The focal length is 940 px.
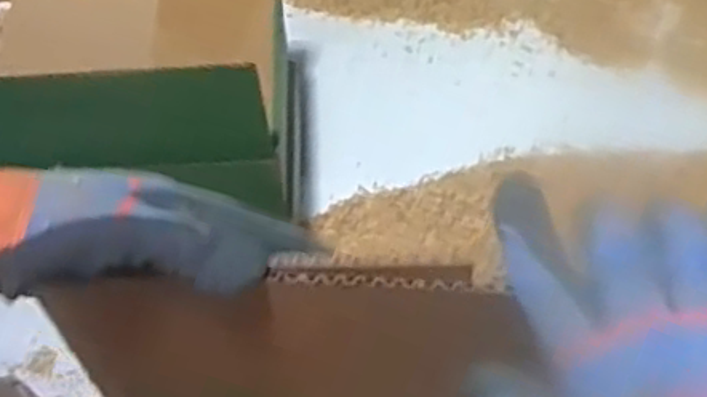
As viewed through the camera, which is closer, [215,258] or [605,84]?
[215,258]

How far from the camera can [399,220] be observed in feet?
2.732

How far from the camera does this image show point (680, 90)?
927 mm

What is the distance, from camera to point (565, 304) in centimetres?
34.4

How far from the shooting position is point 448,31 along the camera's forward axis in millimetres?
1001

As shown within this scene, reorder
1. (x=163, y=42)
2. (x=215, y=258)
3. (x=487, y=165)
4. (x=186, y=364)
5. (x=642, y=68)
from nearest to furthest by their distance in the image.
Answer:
(x=215, y=258)
(x=186, y=364)
(x=163, y=42)
(x=487, y=165)
(x=642, y=68)

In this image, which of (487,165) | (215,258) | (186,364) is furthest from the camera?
(487,165)

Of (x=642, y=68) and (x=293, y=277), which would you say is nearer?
(x=293, y=277)

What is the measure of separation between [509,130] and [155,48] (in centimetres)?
37.1

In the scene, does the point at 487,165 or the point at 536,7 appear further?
the point at 536,7

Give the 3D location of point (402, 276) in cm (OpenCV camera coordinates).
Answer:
(1.9, 3.0, 36.3)

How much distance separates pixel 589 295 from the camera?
0.343 metres

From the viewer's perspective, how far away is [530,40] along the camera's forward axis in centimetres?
99.0

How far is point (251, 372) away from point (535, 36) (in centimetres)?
62.6

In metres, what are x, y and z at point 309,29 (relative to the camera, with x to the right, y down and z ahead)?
(-0.047, -0.175, 1.000)

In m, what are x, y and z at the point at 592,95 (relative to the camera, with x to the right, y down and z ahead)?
(0.235, -0.100, 0.941)

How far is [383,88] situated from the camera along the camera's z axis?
95.4 centimetres

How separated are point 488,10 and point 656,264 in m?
0.710

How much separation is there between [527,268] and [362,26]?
688 millimetres

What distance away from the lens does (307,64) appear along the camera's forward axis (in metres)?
0.974

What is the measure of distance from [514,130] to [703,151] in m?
0.173

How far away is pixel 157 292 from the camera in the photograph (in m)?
0.375

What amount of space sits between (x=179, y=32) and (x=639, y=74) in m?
0.475
